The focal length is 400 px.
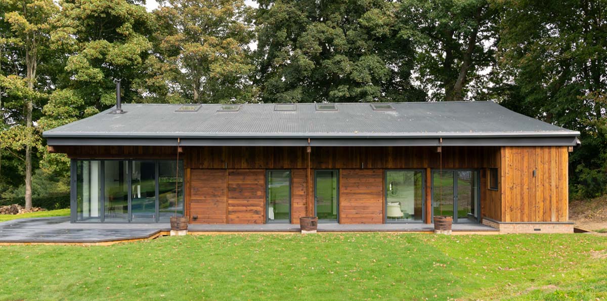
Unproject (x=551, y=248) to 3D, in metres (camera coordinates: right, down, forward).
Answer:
(5.57, 2.20, 9.06)

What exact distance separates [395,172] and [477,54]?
1474 centimetres

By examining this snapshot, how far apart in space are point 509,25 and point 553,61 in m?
2.71

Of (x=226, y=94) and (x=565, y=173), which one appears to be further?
(x=226, y=94)

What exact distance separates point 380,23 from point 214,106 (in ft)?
34.8

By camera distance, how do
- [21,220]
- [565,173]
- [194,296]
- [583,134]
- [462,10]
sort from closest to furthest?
[194,296], [565,173], [21,220], [583,134], [462,10]

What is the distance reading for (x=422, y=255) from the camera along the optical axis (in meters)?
8.40

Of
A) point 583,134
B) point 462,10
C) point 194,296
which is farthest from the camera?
point 462,10

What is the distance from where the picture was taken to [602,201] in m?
15.5

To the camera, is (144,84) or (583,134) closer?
(583,134)

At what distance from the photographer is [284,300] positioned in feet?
19.9

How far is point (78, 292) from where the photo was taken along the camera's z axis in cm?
657

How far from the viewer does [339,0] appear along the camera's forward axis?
22.5m

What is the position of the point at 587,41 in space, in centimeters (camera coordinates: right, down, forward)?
(1120, -431, 1591)

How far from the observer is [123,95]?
2264 cm

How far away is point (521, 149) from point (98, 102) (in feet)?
67.5

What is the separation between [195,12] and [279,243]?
54.3 ft

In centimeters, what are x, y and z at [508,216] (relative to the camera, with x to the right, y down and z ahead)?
(549, 176, 1080)

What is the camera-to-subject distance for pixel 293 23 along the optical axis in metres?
22.2

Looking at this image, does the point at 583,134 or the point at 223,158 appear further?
the point at 583,134

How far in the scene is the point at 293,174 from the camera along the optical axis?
12.1 metres

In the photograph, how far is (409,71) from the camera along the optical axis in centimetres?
2228

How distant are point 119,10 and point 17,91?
6315 mm
